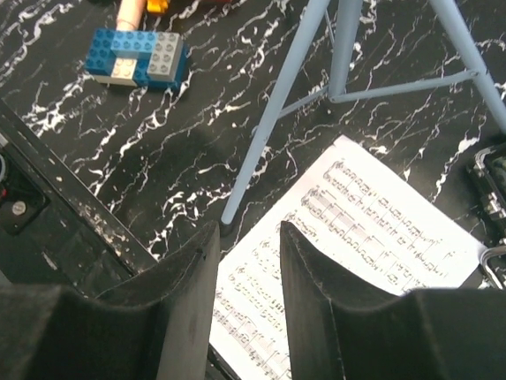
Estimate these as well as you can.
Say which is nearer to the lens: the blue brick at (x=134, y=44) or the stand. the stand
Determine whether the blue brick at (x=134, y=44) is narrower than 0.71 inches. no
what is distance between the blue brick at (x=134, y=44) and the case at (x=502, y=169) 18.8 inches
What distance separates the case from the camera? 14.4 inches
